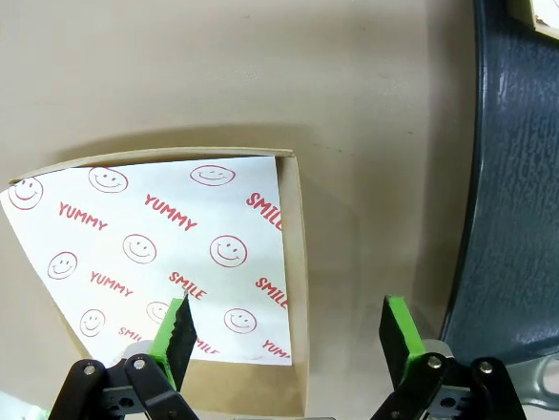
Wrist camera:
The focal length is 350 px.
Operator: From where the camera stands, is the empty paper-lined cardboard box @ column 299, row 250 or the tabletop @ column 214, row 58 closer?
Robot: The tabletop.
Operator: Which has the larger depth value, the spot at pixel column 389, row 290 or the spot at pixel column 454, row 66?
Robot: The spot at pixel column 389, row 290.
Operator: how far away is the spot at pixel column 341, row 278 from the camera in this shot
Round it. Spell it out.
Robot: Sixteen centimetres.
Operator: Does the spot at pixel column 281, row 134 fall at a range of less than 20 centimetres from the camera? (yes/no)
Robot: Yes.
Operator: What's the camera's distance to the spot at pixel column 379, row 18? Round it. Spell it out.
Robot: Eleven centimetres.
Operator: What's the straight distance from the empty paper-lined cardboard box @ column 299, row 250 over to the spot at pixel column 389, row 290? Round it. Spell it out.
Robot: Five centimetres.
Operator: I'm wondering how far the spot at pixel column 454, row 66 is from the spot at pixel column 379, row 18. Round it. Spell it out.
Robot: Four centimetres.
